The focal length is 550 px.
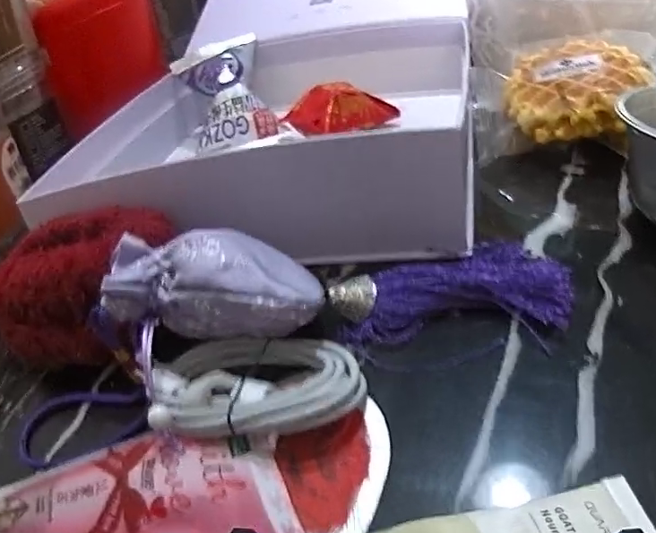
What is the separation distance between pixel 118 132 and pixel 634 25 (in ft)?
1.100

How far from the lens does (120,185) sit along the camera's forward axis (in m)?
0.236

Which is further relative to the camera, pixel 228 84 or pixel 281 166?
pixel 228 84

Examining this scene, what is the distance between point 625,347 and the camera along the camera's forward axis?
0.549ft

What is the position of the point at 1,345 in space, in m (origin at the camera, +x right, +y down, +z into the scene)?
(-0.179, 0.031, 0.261)

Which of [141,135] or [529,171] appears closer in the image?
[529,171]

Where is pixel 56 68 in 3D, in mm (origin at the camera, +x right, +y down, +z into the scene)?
(-221, -167, 387)

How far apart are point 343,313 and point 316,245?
0.043m

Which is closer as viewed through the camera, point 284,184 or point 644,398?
point 644,398

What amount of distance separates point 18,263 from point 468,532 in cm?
21.2

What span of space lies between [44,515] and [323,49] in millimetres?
351

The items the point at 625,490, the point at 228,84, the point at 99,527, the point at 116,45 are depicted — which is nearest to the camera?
the point at 625,490

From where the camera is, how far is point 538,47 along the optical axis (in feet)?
1.027

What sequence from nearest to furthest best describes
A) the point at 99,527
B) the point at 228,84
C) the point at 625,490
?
1. the point at 625,490
2. the point at 99,527
3. the point at 228,84

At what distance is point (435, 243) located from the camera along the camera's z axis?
8.83 inches

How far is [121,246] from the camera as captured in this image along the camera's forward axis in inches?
7.23

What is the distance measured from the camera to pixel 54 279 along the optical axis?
199 millimetres

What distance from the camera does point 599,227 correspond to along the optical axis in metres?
0.226

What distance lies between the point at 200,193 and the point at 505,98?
0.183m

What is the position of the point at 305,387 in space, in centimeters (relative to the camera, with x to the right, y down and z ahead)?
(-0.7, 3.4, 15.7)

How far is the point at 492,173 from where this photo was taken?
11.08 inches

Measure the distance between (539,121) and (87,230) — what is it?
0.228 meters

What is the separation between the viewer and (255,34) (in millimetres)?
408
